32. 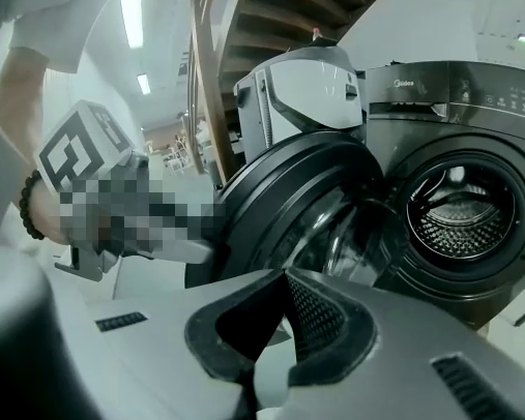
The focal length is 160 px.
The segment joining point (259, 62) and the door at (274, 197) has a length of 1.791 metres.
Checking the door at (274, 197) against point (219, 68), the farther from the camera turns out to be point (219, 68).
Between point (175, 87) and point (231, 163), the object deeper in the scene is point (175, 87).
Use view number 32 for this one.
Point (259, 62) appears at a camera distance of 1.185 metres.
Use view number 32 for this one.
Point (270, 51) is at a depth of 1.036 metres.
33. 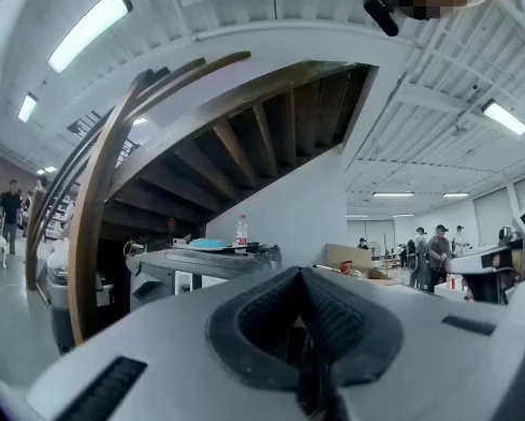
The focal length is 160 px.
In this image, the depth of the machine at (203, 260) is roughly 0.662 metres.
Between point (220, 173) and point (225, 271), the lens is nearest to point (225, 271).
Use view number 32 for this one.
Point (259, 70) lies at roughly 0.602 metres from the camera.
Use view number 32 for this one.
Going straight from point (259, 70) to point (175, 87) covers 4.064 metres.
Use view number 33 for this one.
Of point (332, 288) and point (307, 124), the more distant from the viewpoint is point (307, 124).
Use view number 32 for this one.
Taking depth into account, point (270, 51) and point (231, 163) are 1.178 metres apart.
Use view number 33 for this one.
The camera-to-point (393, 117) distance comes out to 1.352 metres.
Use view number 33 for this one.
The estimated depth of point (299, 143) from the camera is 1.705 metres.
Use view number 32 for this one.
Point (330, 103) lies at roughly 0.532 metres from the camera.
